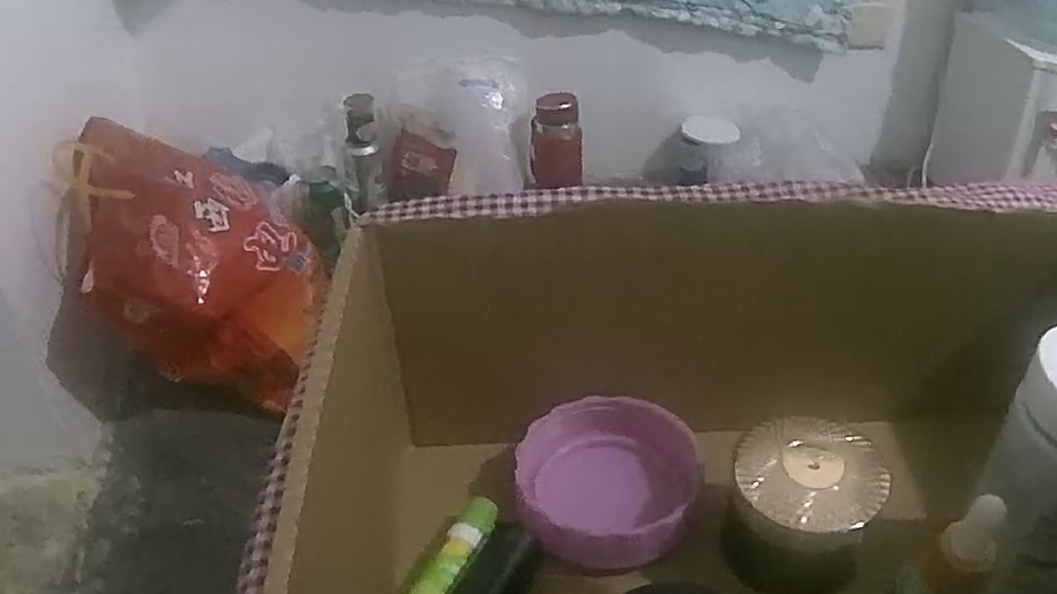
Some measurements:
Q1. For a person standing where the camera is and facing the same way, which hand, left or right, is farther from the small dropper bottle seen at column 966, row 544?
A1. left

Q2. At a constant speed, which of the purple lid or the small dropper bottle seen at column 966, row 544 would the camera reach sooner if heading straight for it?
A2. the small dropper bottle

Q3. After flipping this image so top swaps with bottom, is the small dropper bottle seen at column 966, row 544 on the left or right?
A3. right

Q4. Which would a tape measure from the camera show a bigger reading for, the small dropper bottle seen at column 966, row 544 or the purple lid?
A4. the purple lid

